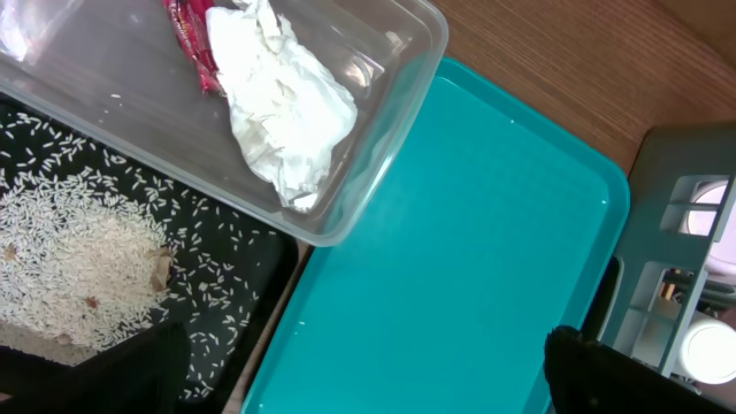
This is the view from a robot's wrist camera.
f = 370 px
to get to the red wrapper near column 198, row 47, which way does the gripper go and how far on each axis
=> left: 128 millimeters, up: 58 millimeters, forward: 230 millimeters
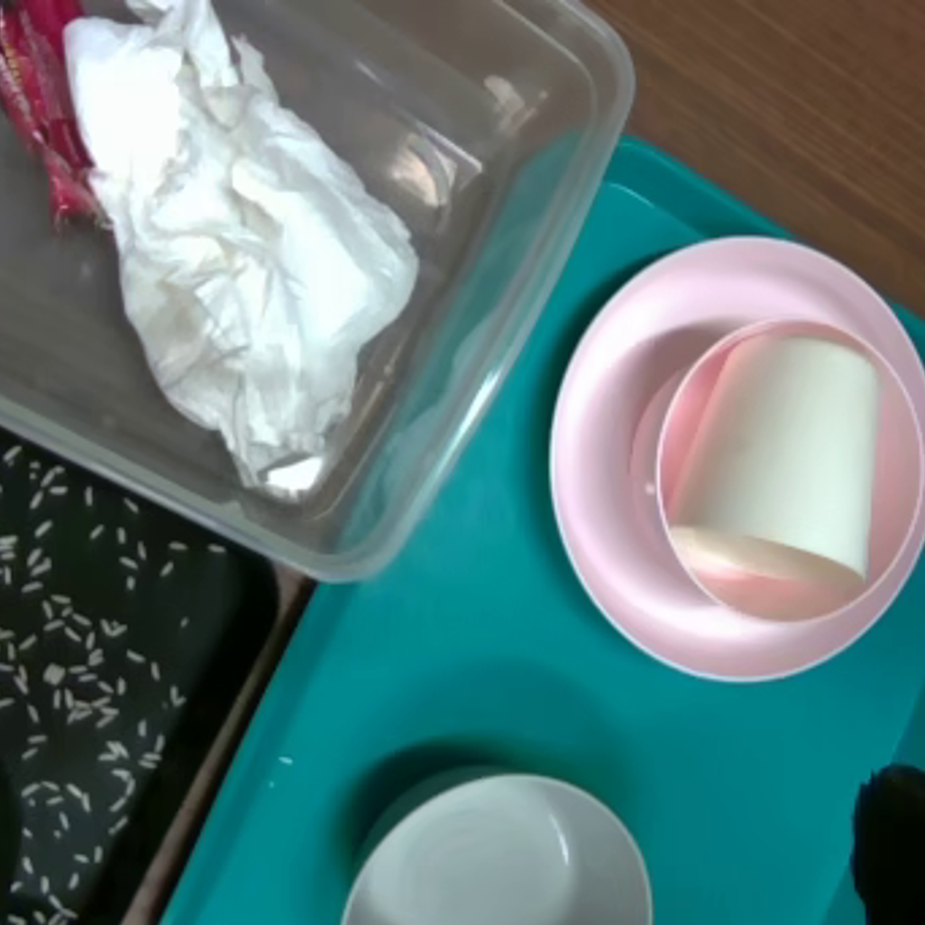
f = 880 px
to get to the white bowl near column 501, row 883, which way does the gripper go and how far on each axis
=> right: 26 millimeters, down: 238 millimeters, forward: 187 millimeters
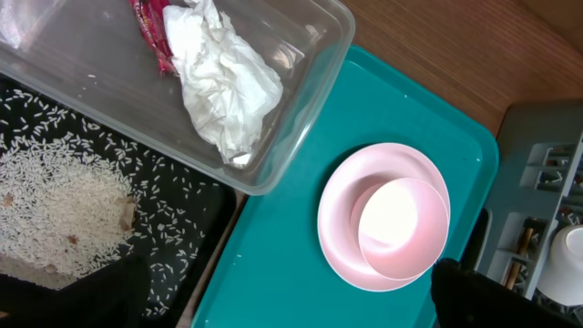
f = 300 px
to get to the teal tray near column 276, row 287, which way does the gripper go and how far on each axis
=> left: 20 millimeters, down: 220 millimeters, forward: 186 millimeters
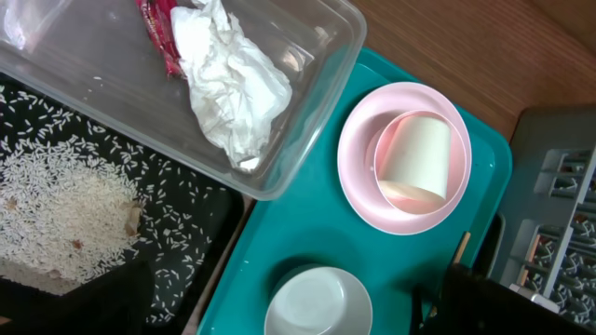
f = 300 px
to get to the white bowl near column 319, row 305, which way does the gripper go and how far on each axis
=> right: 26 millimeters, down: 240 millimeters, forward: 186 millimeters
